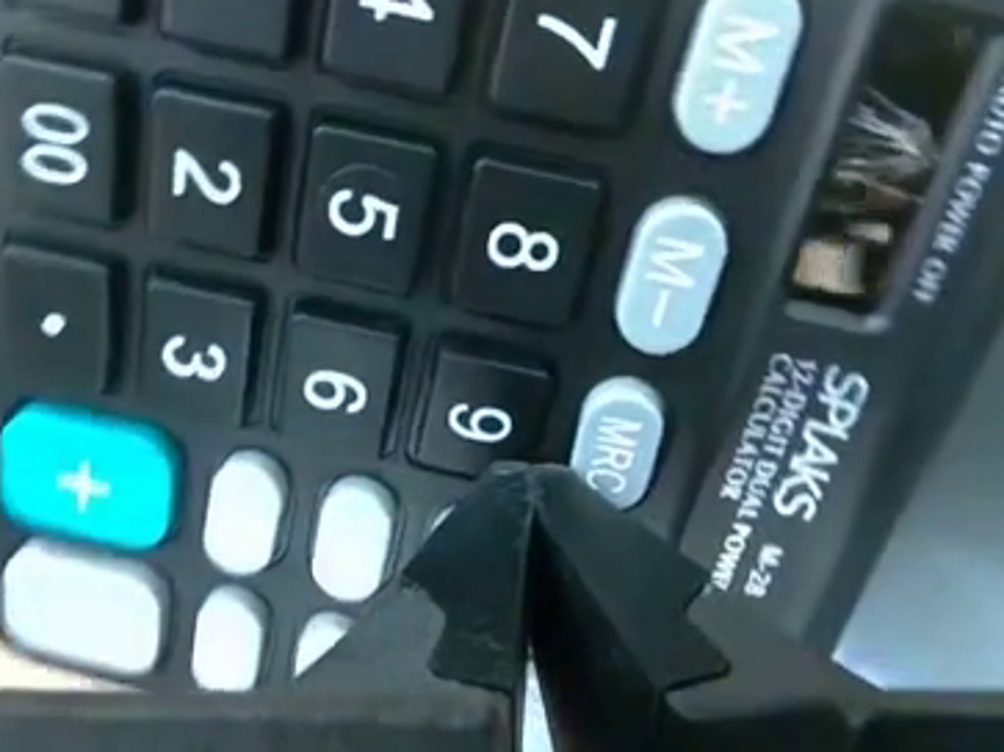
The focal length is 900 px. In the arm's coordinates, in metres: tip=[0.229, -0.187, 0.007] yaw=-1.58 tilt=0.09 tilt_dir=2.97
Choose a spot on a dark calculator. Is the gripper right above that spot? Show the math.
Dark calculator: pixel (363, 211)
Going straight down, the gripper lands at: (533, 498)
Error right in the picture ≈ -0.019 m
Error up in the picture ≈ 0.036 m
Picture right, in the arm's axes = (cos(yaw), sin(yaw)) = (cos(-1.58), sin(-1.58)) = (-0.009, -1.000)
Picture up, in the arm's axes = (-sin(yaw), cos(yaw)) = (1.000, -0.009)
Move = error right × picture right + error up × picture up = -0.019 × (-0.009, -1.000) + 0.036 × (1.000, -0.009) = (0.036, 0.019) m
Goal = tip + move = (0.229, -0.187) + (0.036, 0.019) = (0.265, -0.168) m
Distance to move = √(0.036² + 0.019²) = 0.041 m
Lined up (within 0.02 m)? 0.041 ≥ 0.02, so no
